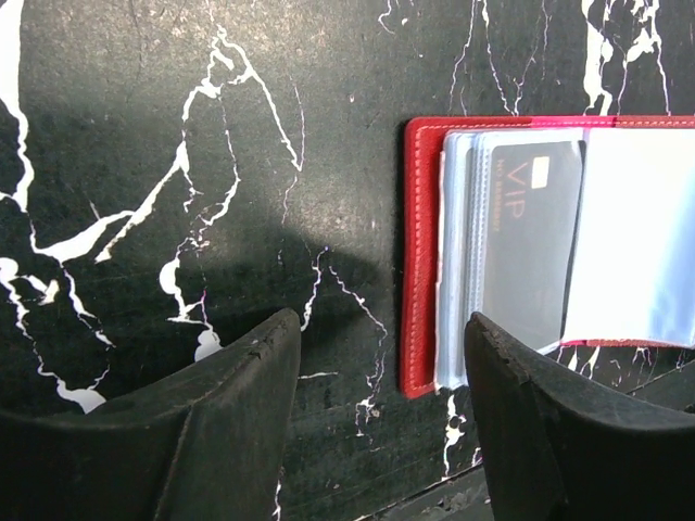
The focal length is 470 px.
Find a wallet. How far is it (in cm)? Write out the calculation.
Pixel: (582, 232)
Endpoints: (625, 116), (627, 344)
Size in the image = √((627 − 625)² + (344 − 116)²) = 228 px
True size ≈ 10.3 cm
Distance from the camera = focal length × true size ÷ size in the image = 470 × 10.3 ÷ 228 = 21.2 cm
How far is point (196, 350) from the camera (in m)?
0.14
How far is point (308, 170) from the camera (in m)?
0.14
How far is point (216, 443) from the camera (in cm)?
7.8
